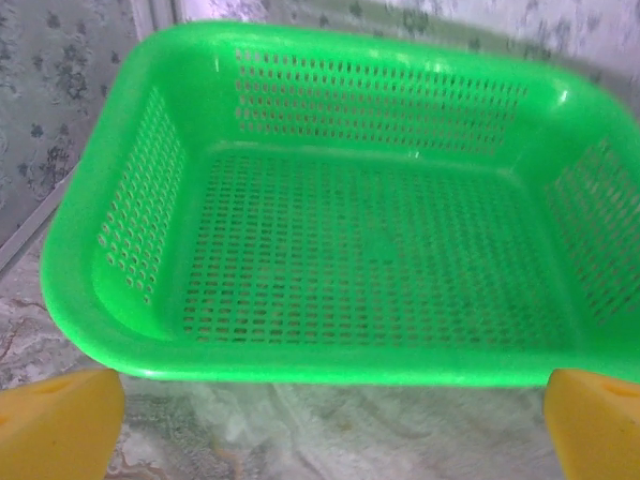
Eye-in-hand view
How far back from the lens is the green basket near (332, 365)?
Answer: approx. 0.180 m
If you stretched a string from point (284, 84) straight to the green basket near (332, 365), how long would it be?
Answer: approx. 0.238 m
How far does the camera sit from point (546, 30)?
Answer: approx. 0.359 m
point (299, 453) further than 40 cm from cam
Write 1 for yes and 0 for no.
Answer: 0
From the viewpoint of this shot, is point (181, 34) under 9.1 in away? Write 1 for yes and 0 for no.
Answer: 0
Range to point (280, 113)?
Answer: approx. 0.353 m
